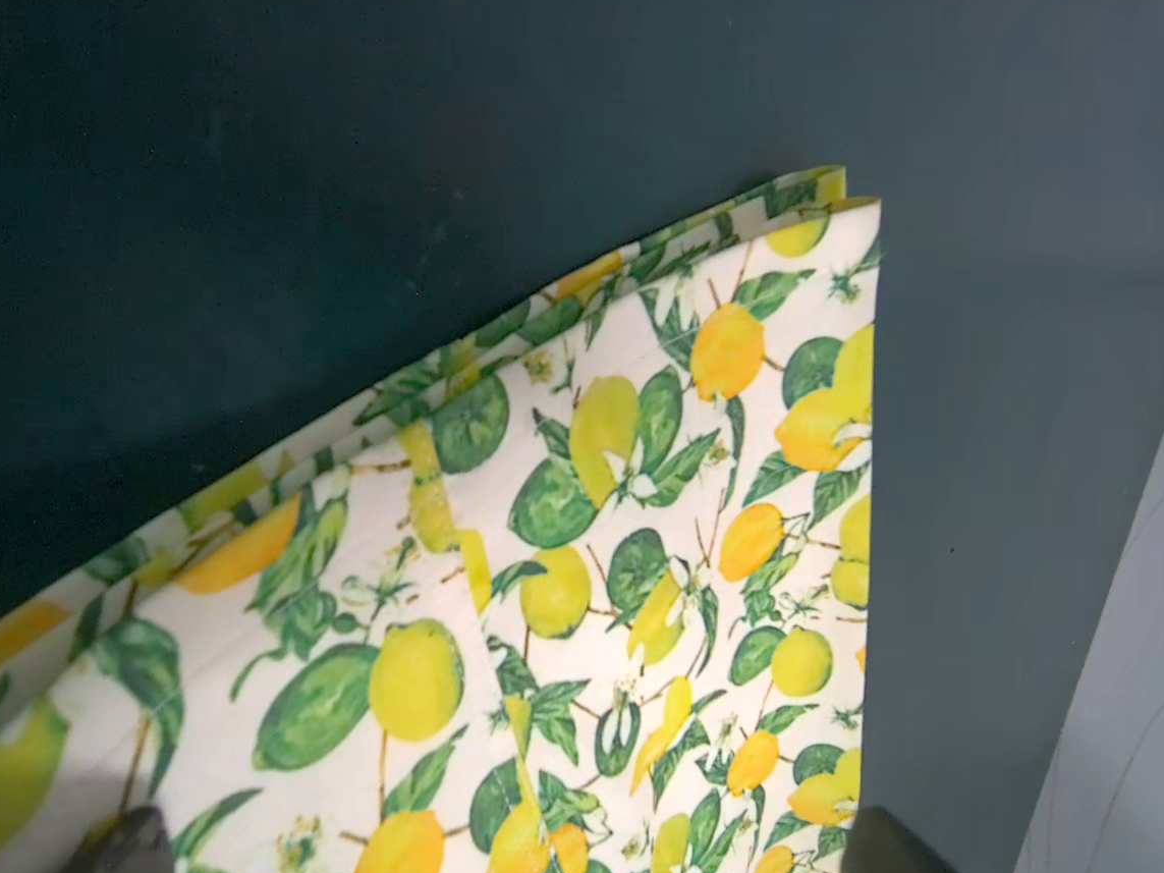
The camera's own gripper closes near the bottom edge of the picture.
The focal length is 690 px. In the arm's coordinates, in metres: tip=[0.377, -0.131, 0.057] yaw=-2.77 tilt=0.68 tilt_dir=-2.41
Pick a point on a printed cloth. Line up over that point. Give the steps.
Printed cloth: pixel (490, 615)
Spot straight below the gripper: (386, 746)
Error right in the picture ≈ 0.026 m
Error up in the picture ≈ 0.015 m
Picture right, in the arm's axes = (cos(yaw), sin(yaw)) = (cos(-2.77), sin(-2.77)) = (-0.932, -0.363)
Picture up, in the arm's axes = (-sin(yaw), cos(yaw)) = (0.363, -0.932)
Move = error right × picture right + error up × picture up = 0.026 × (-0.932, -0.363) + 0.015 × (0.363, -0.932) = (-0.019, -0.023) m
New position = tip + move = (0.377, -0.131) + (-0.019, -0.023) = (0.358, -0.154) m
Distance to move = √((-0.019)² + (-0.023)²) = 0.030 m
Lined up to begin with (within 0.02 m)? 0.030 ≥ 0.02, so no
